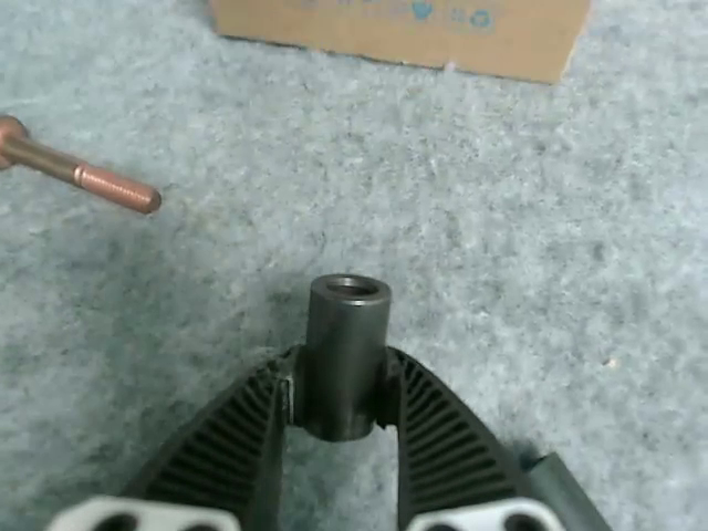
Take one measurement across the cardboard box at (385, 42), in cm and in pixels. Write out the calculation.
Actual size ≈ 13.0 cm
Edges: (267, 42), (574, 42)
Apparent size = 574 - 267 = 307 px
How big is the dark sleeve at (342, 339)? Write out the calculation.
Actual size ≈ 3.9 cm
Edges: (327, 440), (353, 274)
Apparent size = sqrt((353 - 327)^2 + (440 - 274)^2) = 168 px
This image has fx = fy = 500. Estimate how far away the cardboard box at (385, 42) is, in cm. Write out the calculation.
Distance from the camera = focal length * actual size / apparent size = 500 * 13.0 / 307 = 21.2 cm
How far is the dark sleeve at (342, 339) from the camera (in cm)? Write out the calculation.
Distance from the camera = focal length * actual size / apparent size = 500 * 3.9 / 168 = 11.6 cm
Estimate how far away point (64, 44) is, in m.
0.232
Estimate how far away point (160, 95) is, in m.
0.212
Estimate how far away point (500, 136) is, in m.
0.196
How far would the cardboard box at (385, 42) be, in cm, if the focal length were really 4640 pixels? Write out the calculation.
Distance from the camera = focal length * actual size / apparent size = 4640 * 13.0 / 307 = 196.5 cm
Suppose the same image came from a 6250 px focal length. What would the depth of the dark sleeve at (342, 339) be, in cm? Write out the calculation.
Distance from the camera = focal length * actual size / apparent size = 6250 * 3.9 / 168 = 145.1 cm
